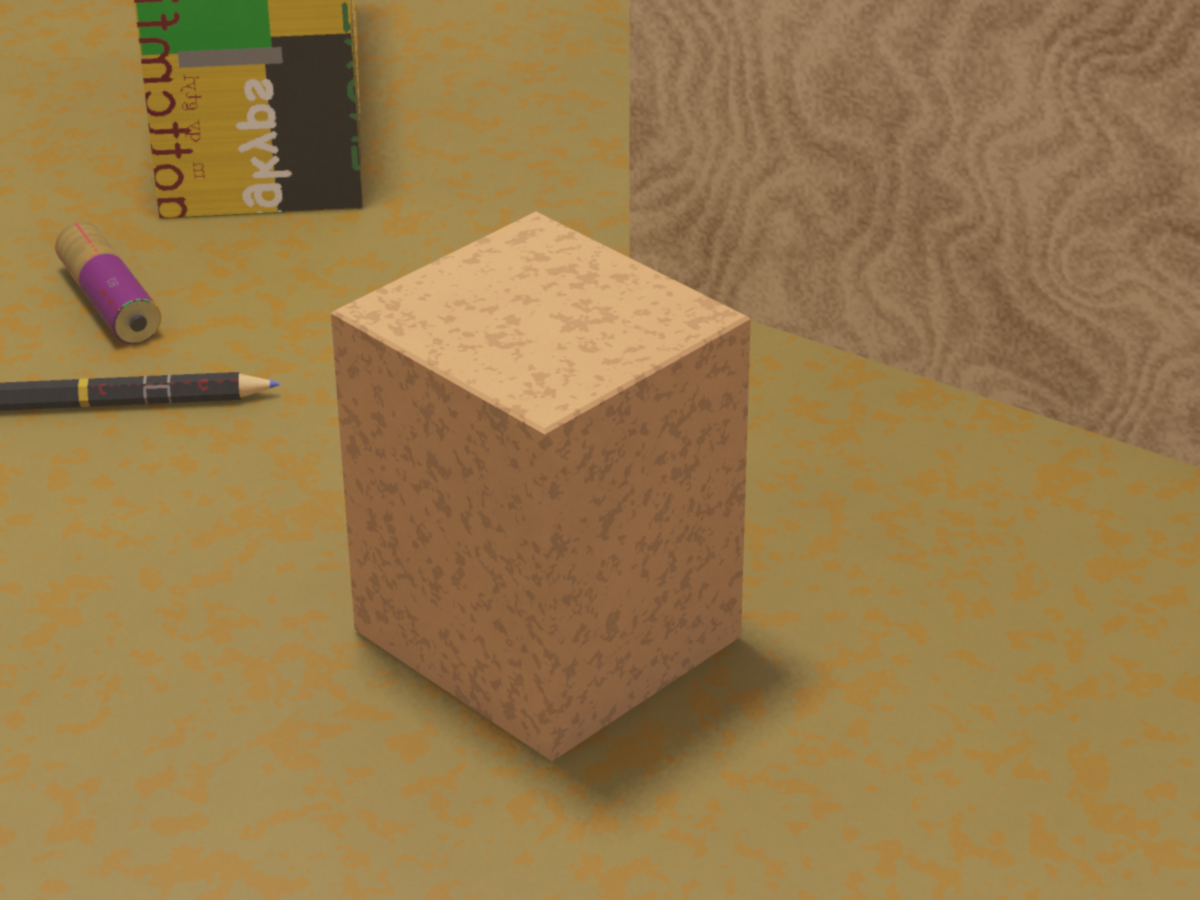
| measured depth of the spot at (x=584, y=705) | 24 inches |
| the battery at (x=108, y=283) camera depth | 29 inches |
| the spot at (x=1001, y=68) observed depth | 26 inches |
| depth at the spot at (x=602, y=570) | 23 inches |
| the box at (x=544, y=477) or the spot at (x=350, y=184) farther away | The spot at (x=350, y=184) |
